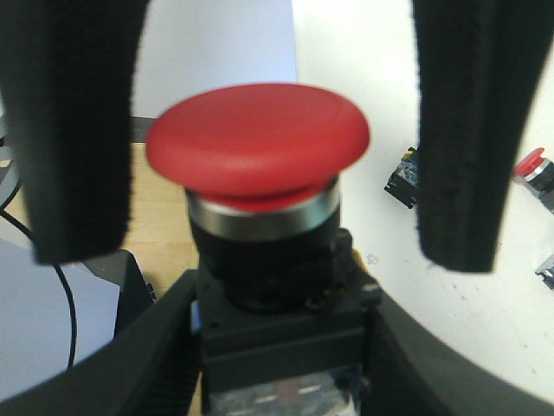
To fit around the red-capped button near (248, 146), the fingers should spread 3.9 cm.
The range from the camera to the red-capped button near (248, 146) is 6.8 cm.
